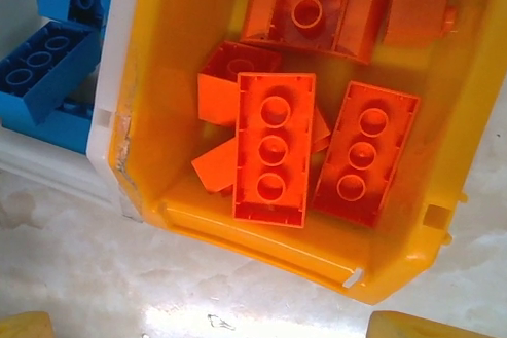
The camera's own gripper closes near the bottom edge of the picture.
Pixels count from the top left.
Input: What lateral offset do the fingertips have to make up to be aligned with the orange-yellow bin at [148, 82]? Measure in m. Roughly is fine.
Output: 0.02m to the left
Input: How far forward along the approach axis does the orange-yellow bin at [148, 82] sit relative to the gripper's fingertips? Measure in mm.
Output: 86mm
